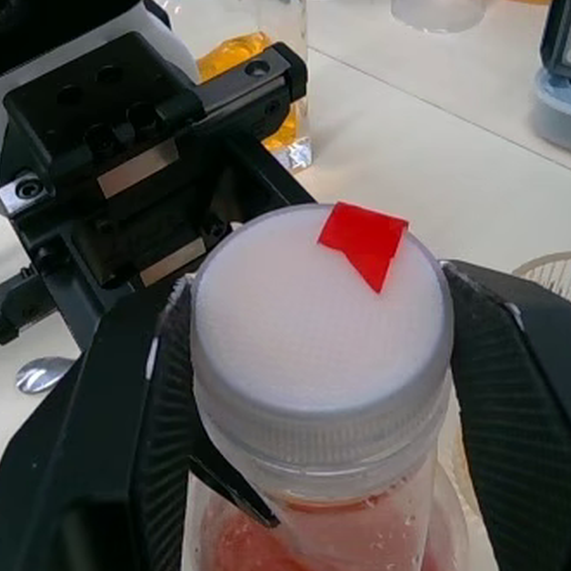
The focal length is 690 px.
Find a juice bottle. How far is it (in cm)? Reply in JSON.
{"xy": [322, 386], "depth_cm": 8.3}
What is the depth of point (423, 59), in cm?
50.2
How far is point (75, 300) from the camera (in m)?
0.14
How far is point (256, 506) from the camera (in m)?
0.11
